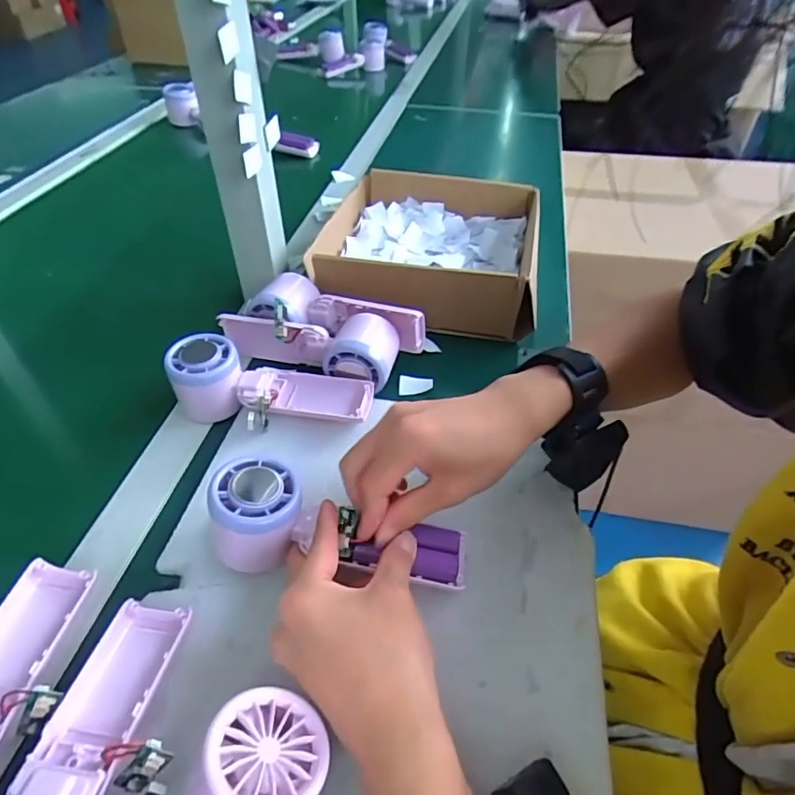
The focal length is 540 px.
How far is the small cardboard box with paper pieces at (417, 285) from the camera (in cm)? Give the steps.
Endpoints: (304, 254), (536, 281)
Real span ≈ 25.4 cm
Span in pixels = sqrt((536 - 304)^2 + (281 - 254)^2) = 234 px
Distance = focal length * real span / span in pixels = 540 * 25.4 / 234 = 58.6 cm
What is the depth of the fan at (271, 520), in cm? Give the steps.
Endpoints: (208, 516), (461, 534)
Real span ≈ 16.3 cm
Span in pixels = sqrt((461 - 208)^2 + (534 - 516)^2) = 254 px
Distance = focal length * real span / span in pixels = 540 * 16.3 / 254 = 34.7 cm
